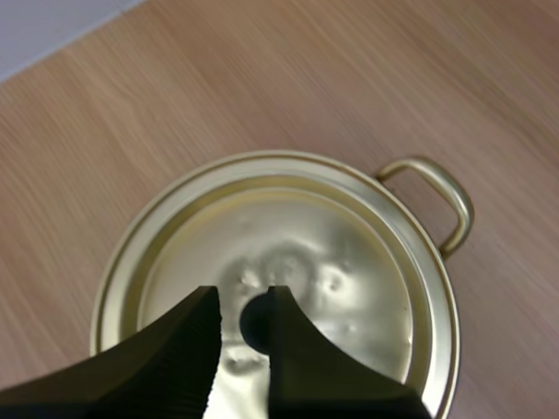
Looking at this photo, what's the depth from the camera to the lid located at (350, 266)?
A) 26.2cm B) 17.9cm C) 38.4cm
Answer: B)
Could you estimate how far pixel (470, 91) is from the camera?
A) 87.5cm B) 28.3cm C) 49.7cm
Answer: B)
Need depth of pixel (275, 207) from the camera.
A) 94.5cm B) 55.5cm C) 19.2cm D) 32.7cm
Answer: C)
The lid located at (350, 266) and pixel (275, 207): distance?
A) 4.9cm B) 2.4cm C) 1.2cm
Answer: A)
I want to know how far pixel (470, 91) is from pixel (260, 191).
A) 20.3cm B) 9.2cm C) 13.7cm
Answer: A)
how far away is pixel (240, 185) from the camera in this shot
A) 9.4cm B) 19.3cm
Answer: B)
